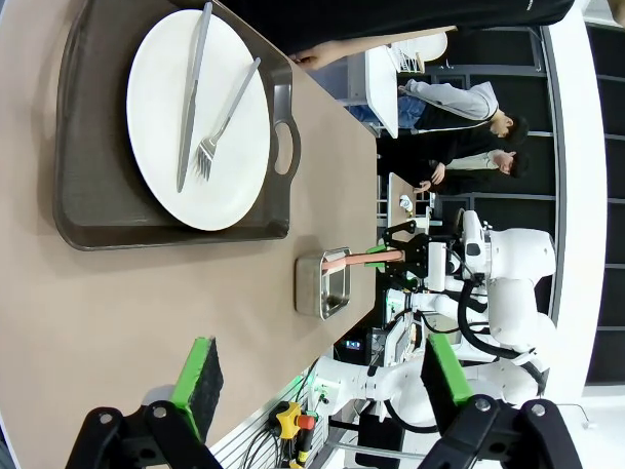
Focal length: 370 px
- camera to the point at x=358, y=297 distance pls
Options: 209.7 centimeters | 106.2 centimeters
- 106.2 centimeters
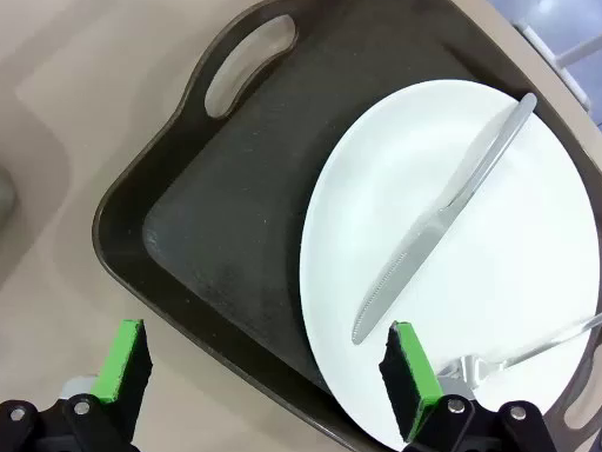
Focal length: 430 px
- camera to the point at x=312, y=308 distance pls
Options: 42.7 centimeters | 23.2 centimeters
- 23.2 centimeters
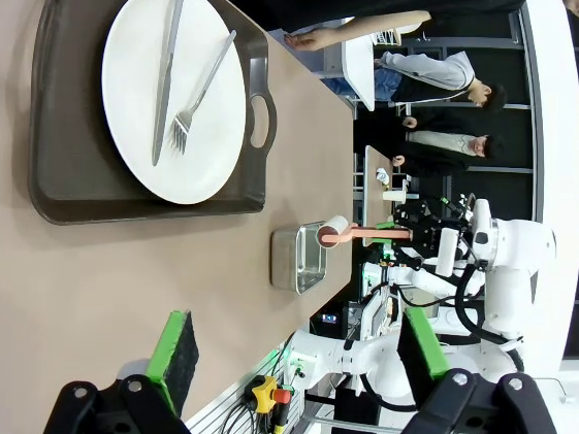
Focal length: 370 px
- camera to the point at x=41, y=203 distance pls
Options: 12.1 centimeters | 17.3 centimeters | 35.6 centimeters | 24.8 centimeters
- 24.8 centimeters
